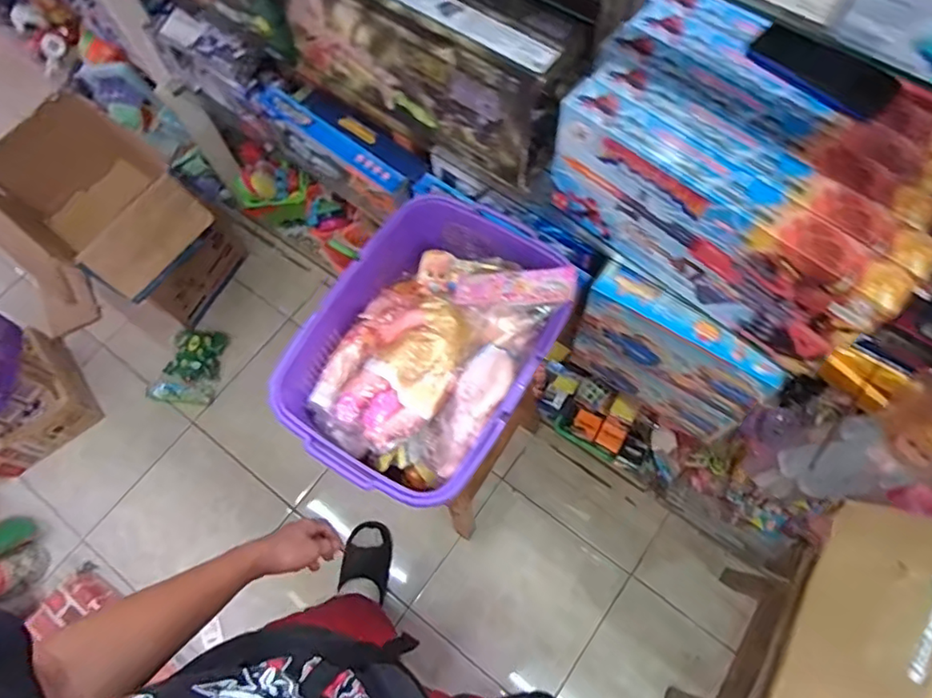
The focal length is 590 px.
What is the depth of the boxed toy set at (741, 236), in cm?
70.8
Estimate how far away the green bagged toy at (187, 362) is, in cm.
163.7
